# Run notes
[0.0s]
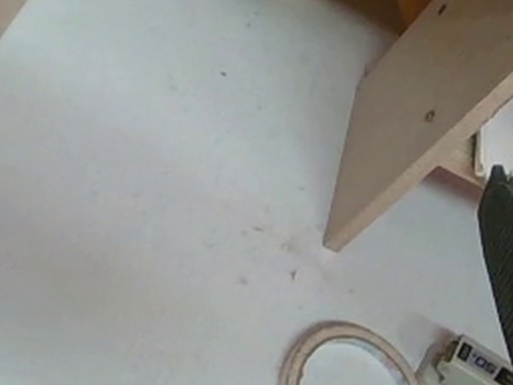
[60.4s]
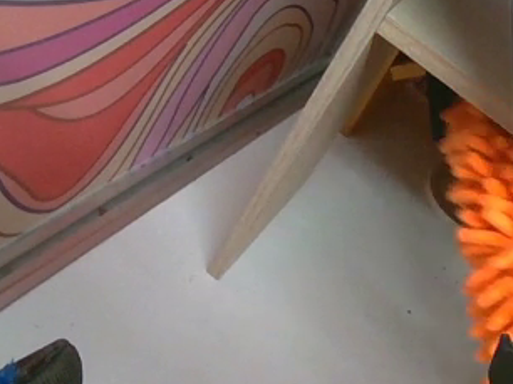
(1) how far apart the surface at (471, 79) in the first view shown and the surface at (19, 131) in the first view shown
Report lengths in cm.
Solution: 25.9 centimeters
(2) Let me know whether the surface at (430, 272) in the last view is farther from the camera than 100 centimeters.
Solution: no
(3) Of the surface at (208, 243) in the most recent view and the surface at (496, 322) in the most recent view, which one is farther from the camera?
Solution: the surface at (208, 243) in the most recent view
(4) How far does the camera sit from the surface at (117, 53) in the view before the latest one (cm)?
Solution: 52.0 centimeters
